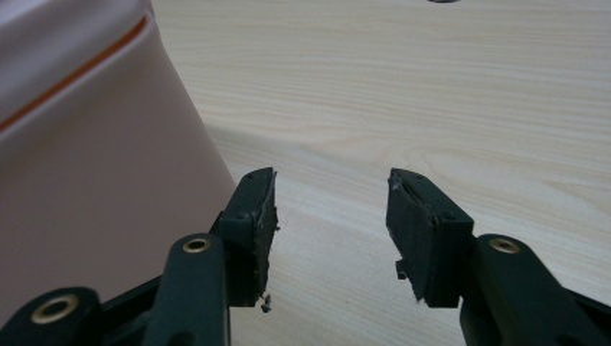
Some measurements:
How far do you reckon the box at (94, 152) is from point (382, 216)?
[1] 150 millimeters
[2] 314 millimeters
[1]
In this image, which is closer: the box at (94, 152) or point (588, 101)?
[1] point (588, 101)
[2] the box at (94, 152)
[2]
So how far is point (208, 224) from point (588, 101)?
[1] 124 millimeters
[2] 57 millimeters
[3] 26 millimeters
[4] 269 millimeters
[4]
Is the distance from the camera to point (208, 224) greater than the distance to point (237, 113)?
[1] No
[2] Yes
[1]
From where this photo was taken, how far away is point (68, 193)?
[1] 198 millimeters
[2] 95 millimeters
[2]
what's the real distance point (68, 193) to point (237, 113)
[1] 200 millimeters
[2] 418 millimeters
[1]
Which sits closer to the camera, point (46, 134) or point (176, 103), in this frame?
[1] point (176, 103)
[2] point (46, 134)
[2]
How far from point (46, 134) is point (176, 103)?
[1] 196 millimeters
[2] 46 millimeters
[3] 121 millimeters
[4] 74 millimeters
[2]
